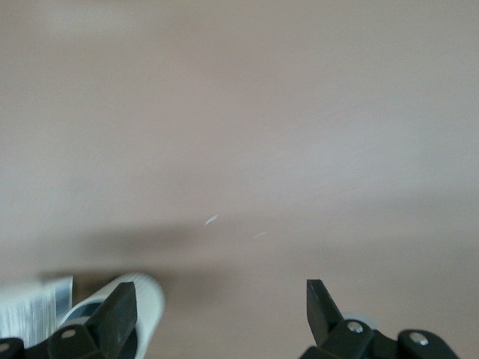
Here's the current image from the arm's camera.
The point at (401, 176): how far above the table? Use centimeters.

0.0 cm

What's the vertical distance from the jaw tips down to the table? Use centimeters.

20.4 cm

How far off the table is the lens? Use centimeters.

37.1 cm

